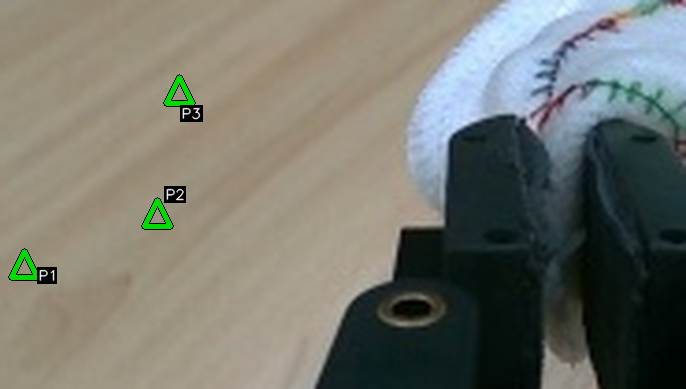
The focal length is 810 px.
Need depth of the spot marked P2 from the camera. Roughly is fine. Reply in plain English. In this image, the depth of the spot marked P2 is roughly 28 cm.
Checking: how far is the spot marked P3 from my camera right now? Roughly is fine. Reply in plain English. In this image, the depth of the spot marked P3 is roughly 32 cm.
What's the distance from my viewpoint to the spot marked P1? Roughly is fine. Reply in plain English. The camera is separated from the spot marked P1 by 28 cm.
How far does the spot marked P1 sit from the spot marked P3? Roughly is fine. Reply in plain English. Measured point to point, the spot marked P3 and the spot marked P1 are 8 cm apart.
